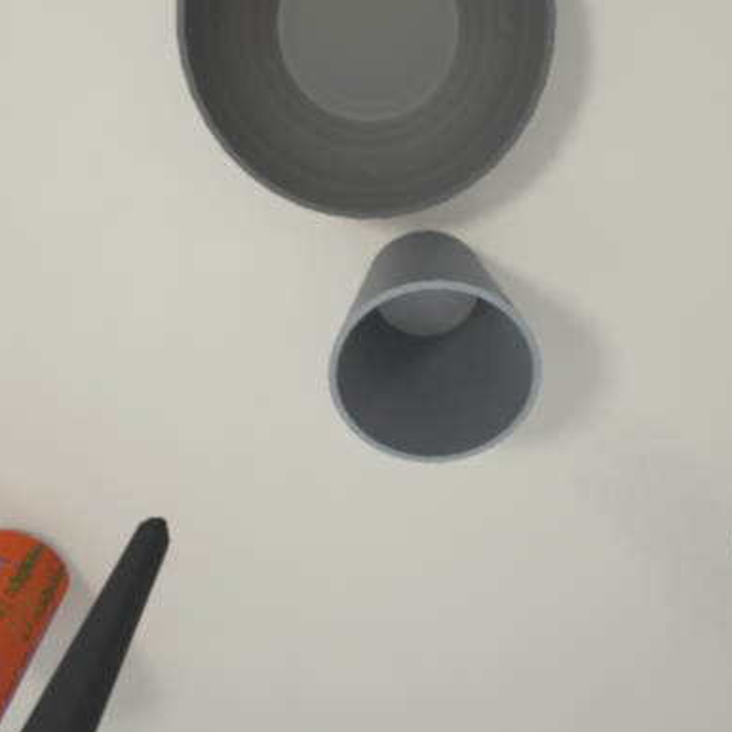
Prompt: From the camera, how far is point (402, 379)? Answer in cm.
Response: 31.6 cm

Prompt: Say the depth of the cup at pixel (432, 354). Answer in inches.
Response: 13.1 in

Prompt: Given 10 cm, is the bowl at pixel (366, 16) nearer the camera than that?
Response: no

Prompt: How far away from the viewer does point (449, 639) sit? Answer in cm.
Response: 45.8 cm

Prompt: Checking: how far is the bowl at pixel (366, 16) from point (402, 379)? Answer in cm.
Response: 15.1 cm

